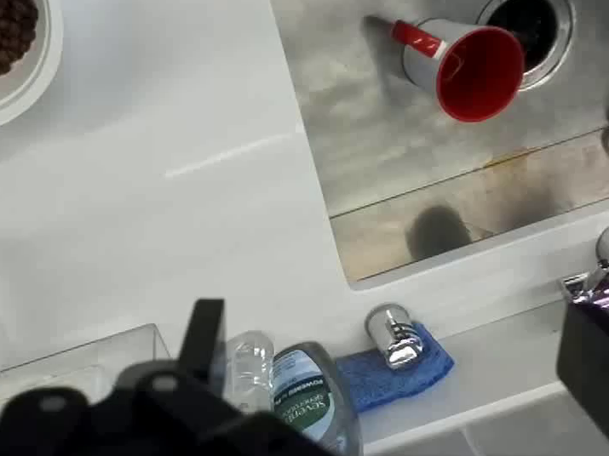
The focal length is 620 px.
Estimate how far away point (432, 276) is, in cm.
62.5
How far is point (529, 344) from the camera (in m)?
0.633
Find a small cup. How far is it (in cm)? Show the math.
Position in the image: (474, 81)
Edge pixels: (404, 63), (521, 81)
Size in the image = √((521 - 404)² + (81 - 63)²) = 118 px
Real size ≈ 9.5 cm
Distance = focal length · real size / size in the image = 620 · 9.5 / 118 = 49.9 cm
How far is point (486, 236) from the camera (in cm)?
62.7
